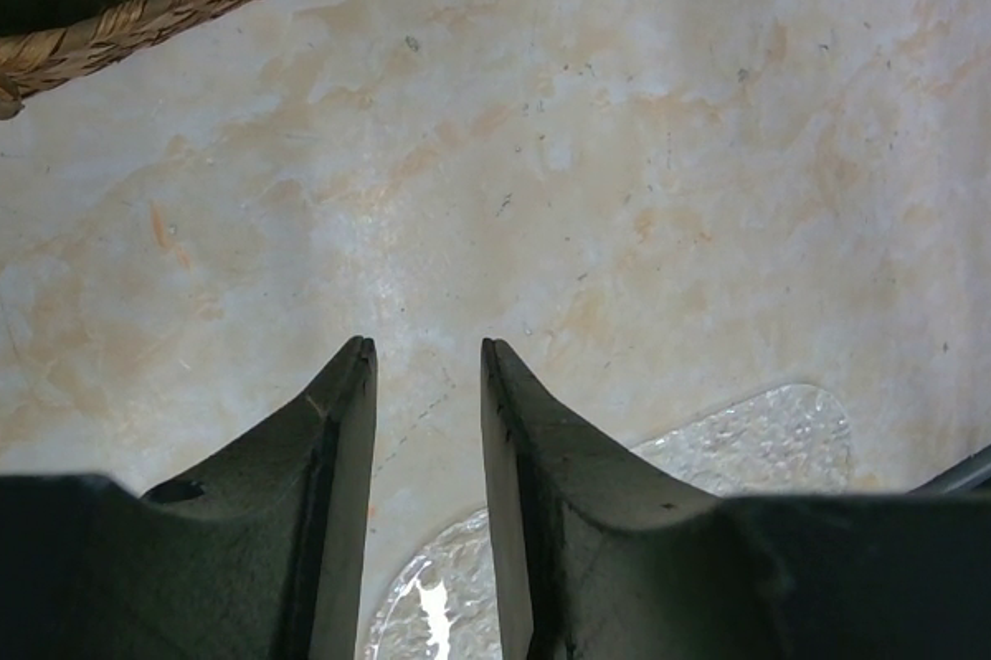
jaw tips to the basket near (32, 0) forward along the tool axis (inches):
4
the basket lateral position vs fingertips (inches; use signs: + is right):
-4
